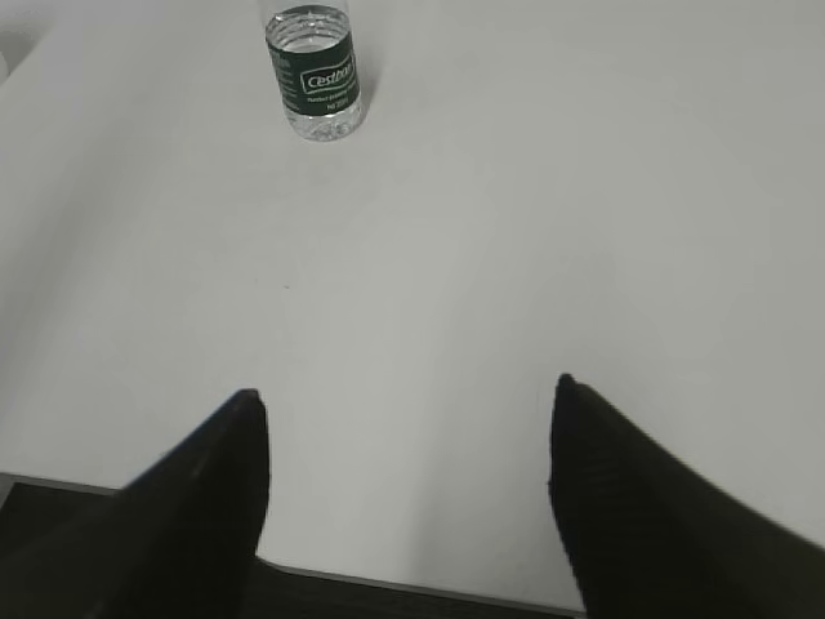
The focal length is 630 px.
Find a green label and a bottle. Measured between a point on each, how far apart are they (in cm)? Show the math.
Green label: at (316, 80), depth ≈ 43.9 cm
Bottle: at (307, 35), depth ≈ 41.5 cm
Offset across the image ≈ 2.2 cm
Depth offset = 43.9 - 41.5 = 2.4 cm
Distance = √(offset across the image² + depth offset²) = √(2.2² + 2.4²) = 3.3 cm
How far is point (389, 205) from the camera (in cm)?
44.0
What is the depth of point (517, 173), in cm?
45.3
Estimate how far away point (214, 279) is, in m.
0.408
